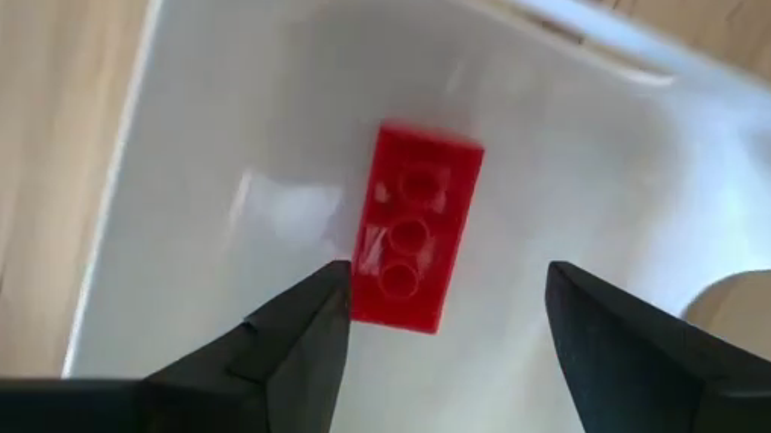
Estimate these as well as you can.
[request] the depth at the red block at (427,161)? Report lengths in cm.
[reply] Depth: 14.6cm.
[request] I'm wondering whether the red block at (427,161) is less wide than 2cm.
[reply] nope
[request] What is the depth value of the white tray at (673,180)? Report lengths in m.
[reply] I'd say 0.168m.
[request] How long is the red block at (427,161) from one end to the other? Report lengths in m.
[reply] Roughly 0.063m.
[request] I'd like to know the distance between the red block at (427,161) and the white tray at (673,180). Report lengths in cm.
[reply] ~8.8cm
